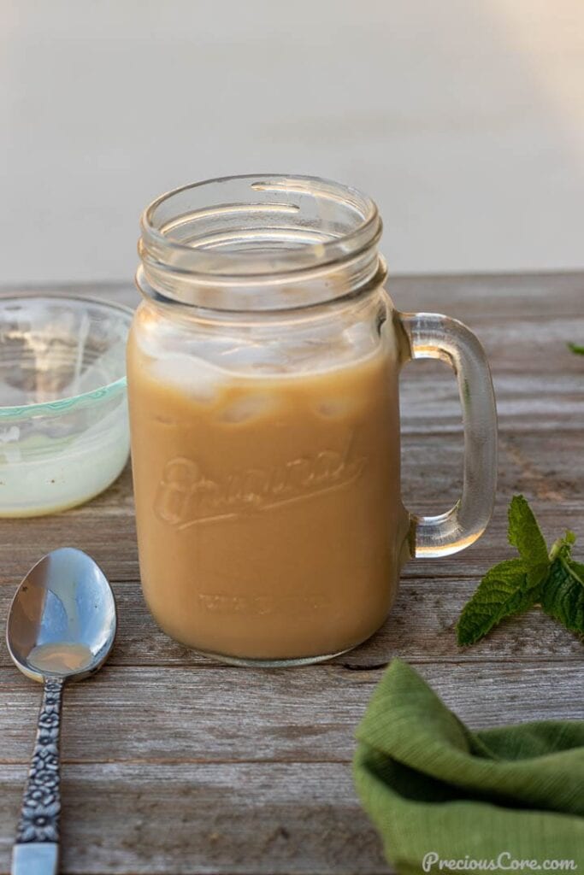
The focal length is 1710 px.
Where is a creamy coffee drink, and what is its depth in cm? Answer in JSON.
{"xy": [267, 497], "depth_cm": 48.2}
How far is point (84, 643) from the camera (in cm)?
51.7
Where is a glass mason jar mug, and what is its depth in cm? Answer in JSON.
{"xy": [282, 420], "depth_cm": 47.6}
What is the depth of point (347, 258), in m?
0.472
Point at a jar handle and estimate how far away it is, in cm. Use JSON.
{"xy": [474, 432], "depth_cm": 51.9}
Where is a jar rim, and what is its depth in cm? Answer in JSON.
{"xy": [259, 255], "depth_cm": 46.4}
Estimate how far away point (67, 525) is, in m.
0.601
